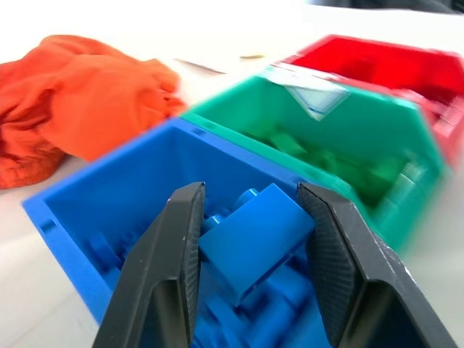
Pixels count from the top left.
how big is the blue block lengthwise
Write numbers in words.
one inch
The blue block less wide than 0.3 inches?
no
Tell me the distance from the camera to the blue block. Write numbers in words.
three inches
